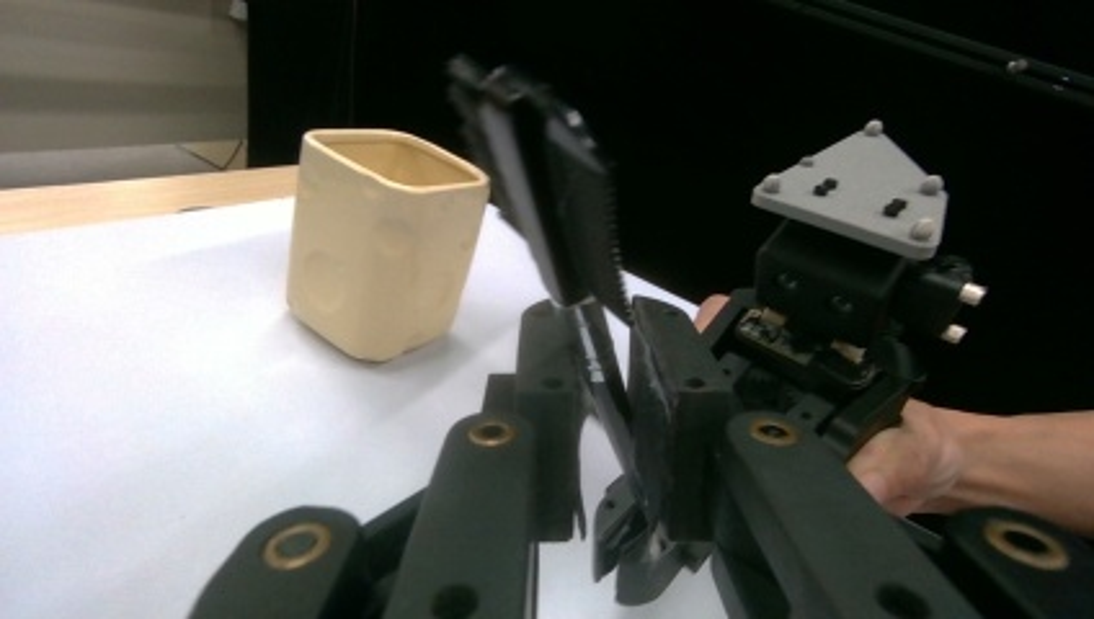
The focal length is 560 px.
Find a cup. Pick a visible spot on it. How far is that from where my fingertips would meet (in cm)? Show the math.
Where the fingertips would meet: at (595, 347), depth ≈ 11.4 cm
Cup: at (393, 197), depth ≈ 26.2 cm
Ahead = object depth - fingertip depth = 26.2 - 11.4 = 14.8 cm
Right of the fingertips ≈ -8.2 cm
Down from the fingertips ≈ -6.0 cm
Total distance = √(ahead² + right² + down²) = √(14.8² + (-8.2)² + (-6.0)²) = 18.0 cm
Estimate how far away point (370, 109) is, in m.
1.327
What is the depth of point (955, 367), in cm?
92.0
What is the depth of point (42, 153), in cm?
120.9
